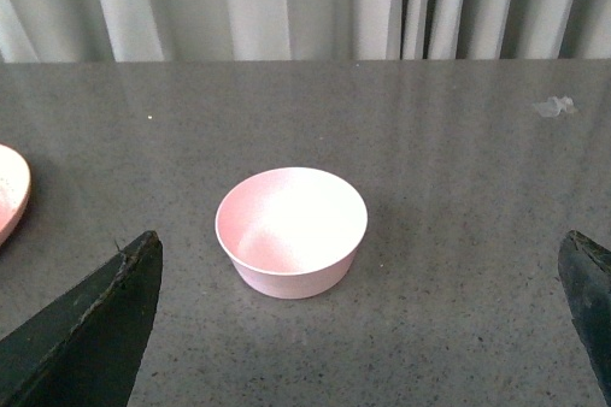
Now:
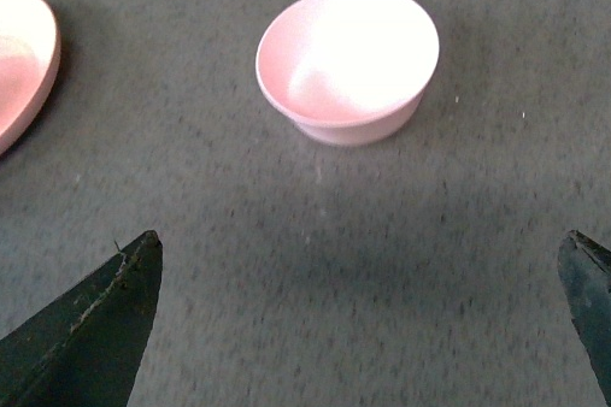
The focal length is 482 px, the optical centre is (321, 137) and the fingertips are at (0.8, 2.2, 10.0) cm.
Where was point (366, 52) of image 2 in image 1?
[309, 217]
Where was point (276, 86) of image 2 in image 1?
[231, 240]
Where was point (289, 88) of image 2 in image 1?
[242, 243]
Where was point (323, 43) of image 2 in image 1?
[273, 208]
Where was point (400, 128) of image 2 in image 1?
[334, 286]
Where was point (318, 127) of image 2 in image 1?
[265, 276]
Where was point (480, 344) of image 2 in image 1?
out of view
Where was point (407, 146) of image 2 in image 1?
[340, 302]
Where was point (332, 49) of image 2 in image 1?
[280, 213]
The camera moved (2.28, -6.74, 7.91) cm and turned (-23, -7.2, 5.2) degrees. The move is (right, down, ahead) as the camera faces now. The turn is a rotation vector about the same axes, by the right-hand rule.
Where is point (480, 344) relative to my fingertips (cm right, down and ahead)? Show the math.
In image 1: out of view, so can't triangulate
Depth ≈ 23.9 cm
Right of the camera ≈ 8.0 cm
Down from the camera ≈ 10.4 cm
Offset = (right, down, depth) - fingertips = (8.0, 10.4, 23.9) - (0.8, 2.2, 10.0) = (7.2, 8.2, 13.9) cm
Between the fingers? no
